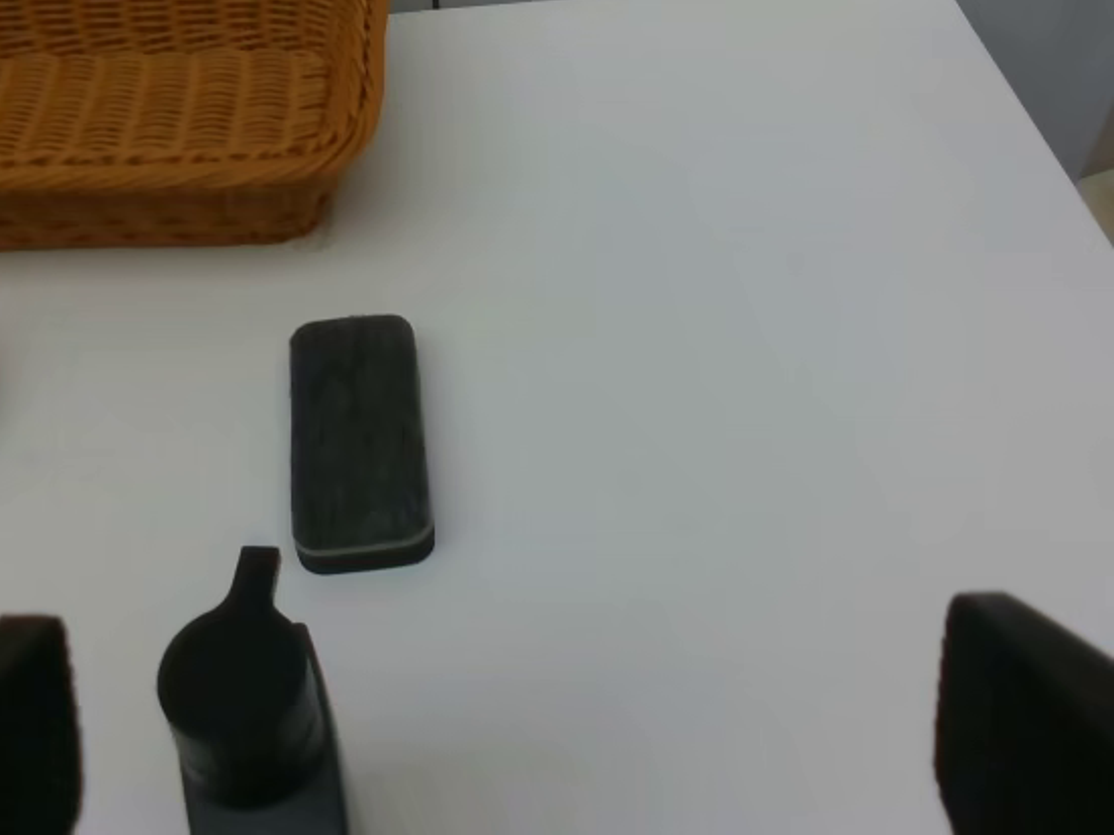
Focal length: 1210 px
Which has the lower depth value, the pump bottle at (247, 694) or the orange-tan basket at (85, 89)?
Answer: pump bottle
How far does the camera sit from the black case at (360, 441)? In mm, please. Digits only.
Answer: 447
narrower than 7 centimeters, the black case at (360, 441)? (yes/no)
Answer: yes
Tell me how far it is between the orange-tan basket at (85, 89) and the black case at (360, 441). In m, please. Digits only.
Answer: 0.286
